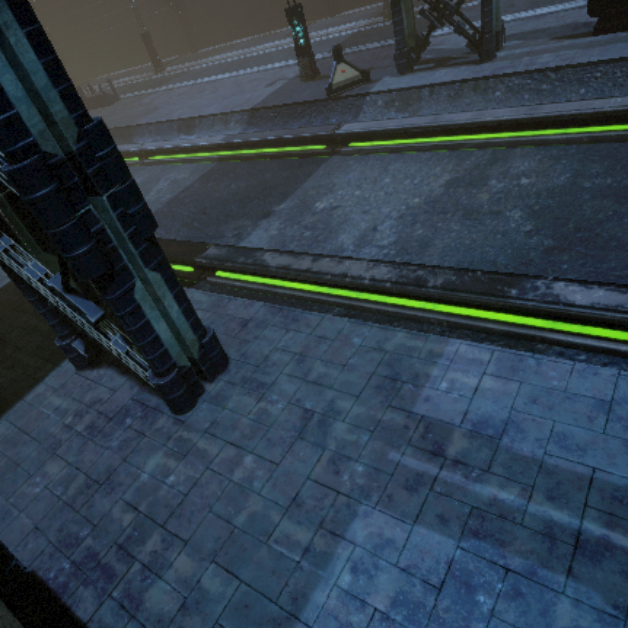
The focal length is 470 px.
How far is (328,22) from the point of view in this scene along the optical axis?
2772cm

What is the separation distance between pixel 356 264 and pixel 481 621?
6108 mm

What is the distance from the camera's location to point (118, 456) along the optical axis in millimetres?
6096

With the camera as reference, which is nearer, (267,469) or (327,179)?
(267,469)

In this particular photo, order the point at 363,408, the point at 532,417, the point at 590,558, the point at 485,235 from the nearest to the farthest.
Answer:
the point at 590,558, the point at 532,417, the point at 363,408, the point at 485,235

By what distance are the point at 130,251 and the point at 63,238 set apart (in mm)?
827

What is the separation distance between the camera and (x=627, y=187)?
9.76m

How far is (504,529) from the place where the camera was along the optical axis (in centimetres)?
429

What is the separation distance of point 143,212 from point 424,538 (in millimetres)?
4545

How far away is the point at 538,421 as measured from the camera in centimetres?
505

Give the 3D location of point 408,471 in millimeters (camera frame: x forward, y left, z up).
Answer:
(4951, -983, -1671)

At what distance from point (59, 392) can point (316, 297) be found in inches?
196

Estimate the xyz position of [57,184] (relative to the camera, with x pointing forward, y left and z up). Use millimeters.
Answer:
(4454, 2532, 1271)

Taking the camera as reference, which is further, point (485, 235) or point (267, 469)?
point (485, 235)

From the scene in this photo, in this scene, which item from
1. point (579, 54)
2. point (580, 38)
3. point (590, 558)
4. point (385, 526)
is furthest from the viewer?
point (580, 38)

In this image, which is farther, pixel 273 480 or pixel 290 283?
pixel 290 283

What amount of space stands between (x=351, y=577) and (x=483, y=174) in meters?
10.1

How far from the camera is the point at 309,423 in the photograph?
18.9 feet

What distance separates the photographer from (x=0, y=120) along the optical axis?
401 centimetres

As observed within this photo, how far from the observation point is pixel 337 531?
15.2ft

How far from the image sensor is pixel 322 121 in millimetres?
16525

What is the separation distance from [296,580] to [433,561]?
1.29 metres

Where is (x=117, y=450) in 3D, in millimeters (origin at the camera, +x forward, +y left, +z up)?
(6187, 2746, -1909)
